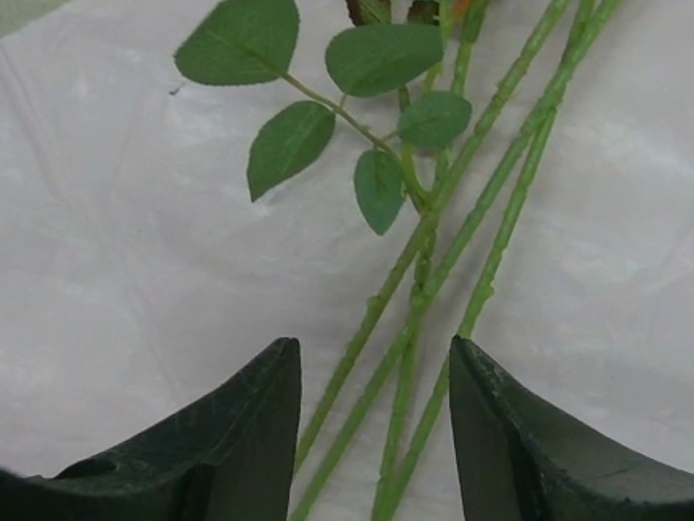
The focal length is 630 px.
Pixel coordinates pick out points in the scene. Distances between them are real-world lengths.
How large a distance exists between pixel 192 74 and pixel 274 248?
0.084 m

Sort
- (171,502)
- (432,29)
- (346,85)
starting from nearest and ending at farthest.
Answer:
(171,502), (432,29), (346,85)

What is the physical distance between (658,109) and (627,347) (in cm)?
8.3

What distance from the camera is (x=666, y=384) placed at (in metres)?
0.213

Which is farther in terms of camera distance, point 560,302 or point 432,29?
point 560,302

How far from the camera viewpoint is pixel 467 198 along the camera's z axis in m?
0.223

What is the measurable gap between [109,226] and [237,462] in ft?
0.629

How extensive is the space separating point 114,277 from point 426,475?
5.69 inches

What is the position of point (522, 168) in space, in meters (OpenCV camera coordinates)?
(0.061, -0.032, 0.217)

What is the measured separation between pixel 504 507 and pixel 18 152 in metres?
0.249

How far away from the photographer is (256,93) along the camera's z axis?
0.237 metres

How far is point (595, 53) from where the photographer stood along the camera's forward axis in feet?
0.698

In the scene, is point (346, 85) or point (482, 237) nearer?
point (346, 85)

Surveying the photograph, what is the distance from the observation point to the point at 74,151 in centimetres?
25.5

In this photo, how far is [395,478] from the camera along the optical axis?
0.770ft

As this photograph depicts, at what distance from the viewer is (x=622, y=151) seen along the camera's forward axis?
21.3 cm

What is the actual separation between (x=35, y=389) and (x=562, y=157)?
22.8 centimetres

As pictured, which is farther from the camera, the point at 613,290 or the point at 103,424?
the point at 103,424

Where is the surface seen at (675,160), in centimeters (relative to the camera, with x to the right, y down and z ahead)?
(11.2, -3.4, 20.9)

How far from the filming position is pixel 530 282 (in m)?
0.221

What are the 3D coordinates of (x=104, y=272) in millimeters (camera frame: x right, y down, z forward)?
(-96, 5, 255)

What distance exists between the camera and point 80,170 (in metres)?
0.255

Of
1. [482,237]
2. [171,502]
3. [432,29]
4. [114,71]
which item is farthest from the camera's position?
[114,71]
